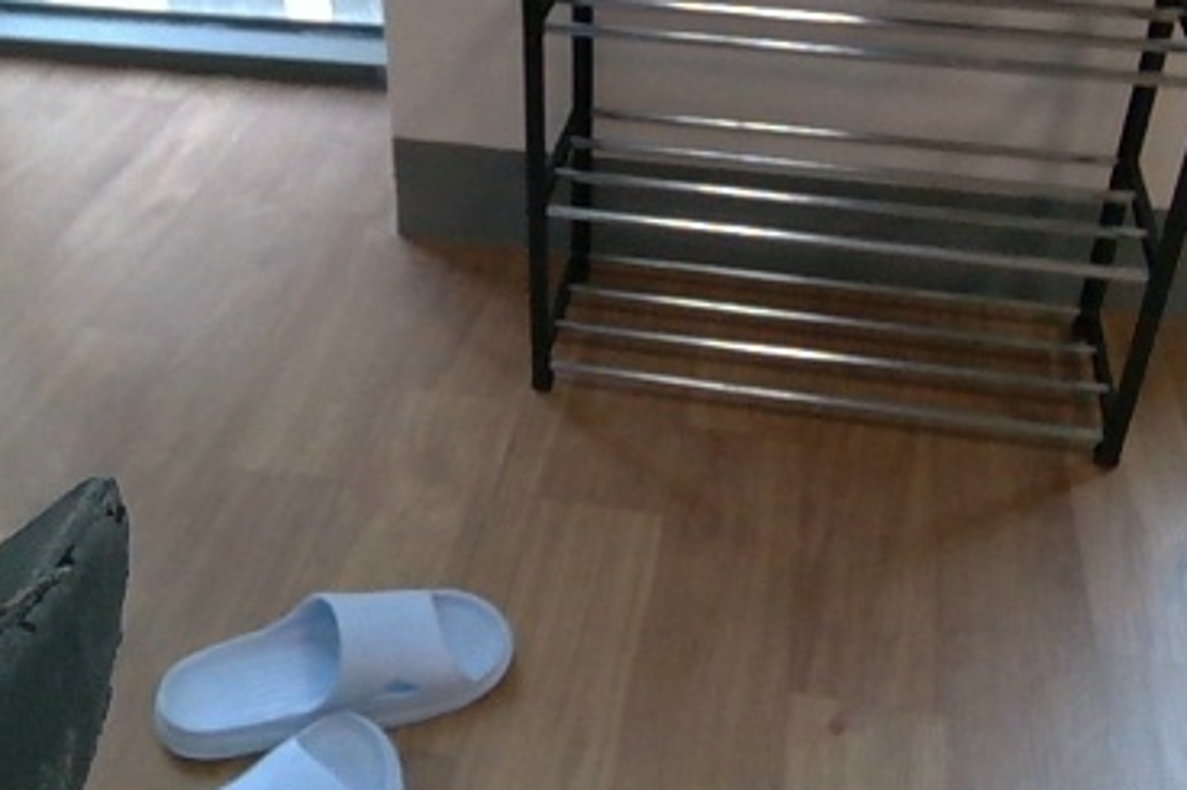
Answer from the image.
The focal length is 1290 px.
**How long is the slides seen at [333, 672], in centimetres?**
23.2

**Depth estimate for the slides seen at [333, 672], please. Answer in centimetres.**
82.1

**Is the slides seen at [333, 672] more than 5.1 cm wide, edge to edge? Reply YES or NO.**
YES

